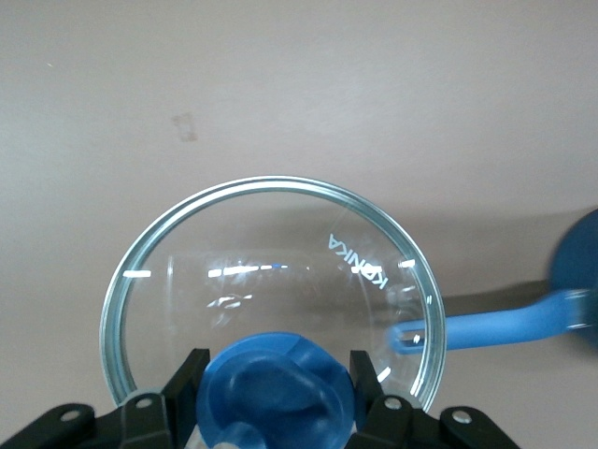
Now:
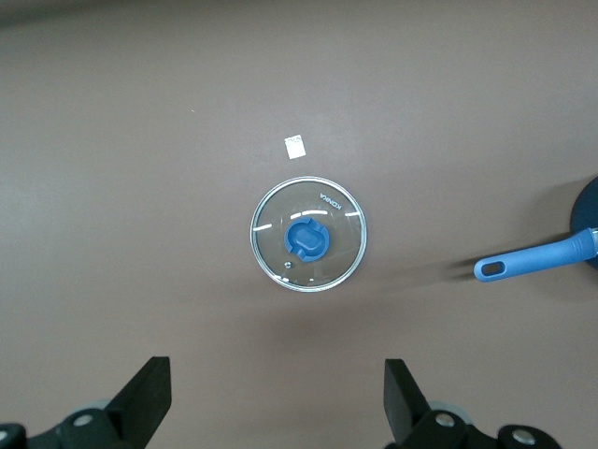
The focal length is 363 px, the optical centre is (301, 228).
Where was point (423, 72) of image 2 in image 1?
[368, 36]
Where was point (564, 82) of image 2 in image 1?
[571, 69]
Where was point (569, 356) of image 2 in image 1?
[521, 437]
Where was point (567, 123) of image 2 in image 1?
[566, 129]
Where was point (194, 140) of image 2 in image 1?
[52, 107]
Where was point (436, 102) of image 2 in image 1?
[382, 82]
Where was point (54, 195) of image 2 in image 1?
out of view
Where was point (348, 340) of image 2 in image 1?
hidden
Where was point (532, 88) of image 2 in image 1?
[522, 73]
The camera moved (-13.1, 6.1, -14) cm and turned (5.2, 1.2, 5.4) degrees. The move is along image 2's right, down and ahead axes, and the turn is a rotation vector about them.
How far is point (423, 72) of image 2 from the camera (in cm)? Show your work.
In image 1: (368, 36)
Lens distortion: small
With the camera's turn undone = (368, 36) rotated by (-5.2, -1.2, -5.4) degrees = (342, 72)
Shift in x = 342 - 423 = -81 px
Pixels from centre = 342 - 301 = 41 px
Depth = (focal length · move right - pixels from centre · move ahead) / shift = (363 · (-13.1) - 41 · (-14)) / (-81) = (-4755.3 - (-574)) / (-81) = -4181.3 / (-81) = 51.6 cm
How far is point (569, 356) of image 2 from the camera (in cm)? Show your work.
In image 1: (521, 437)
Lens distortion: small
With the camera's turn undone = (521, 437) rotated by (-5.2, -1.2, -5.4) degrees = (544, 457)
Shift in y = 457 - 356 = 101 px
Pixels from centre = 457 - 228 = 229 px
Depth = (focal length · move down - pixels from centre · move ahead) / shift = (363 · 6.1 - 229 · (-14)) / 101 = (2214.3 - (-3206)) / 101 = 5420.3 / 101 = 53.7 cm
